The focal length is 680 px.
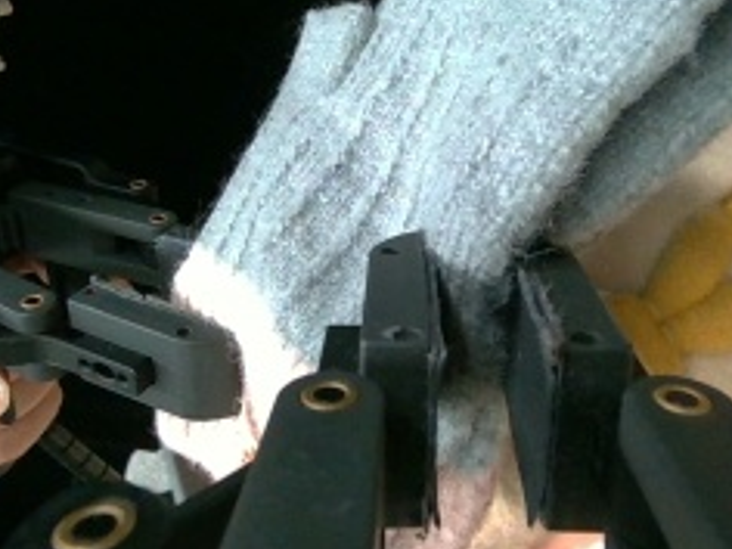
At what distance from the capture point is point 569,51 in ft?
0.294

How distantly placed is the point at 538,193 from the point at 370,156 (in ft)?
0.176

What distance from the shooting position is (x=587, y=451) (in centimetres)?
7.6

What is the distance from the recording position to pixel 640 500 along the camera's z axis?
0.070 m

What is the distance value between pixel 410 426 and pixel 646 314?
0.117 meters

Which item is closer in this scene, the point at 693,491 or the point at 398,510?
the point at 693,491

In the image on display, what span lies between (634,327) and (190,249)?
0.376ft

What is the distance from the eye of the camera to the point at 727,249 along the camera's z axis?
0.168 metres

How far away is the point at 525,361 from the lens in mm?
86

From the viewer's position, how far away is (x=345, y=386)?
0.231ft

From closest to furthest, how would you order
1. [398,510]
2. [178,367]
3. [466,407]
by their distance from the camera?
[398,510]
[466,407]
[178,367]

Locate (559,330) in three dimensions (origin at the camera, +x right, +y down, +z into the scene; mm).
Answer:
(22, 6, 77)

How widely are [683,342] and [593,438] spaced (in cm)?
10.9

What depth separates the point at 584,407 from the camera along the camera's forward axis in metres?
0.074

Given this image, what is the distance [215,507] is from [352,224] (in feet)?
0.248

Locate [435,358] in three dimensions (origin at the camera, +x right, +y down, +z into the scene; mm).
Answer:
(8, 9, 76)

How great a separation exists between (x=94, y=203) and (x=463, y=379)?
0.134 m

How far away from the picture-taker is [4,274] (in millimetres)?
160

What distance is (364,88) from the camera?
155mm

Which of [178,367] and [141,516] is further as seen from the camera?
[178,367]

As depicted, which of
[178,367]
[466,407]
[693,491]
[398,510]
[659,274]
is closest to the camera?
[693,491]

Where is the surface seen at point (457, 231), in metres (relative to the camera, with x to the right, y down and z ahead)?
(0.014, -0.007, 0.101)

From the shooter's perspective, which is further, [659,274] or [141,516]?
[659,274]
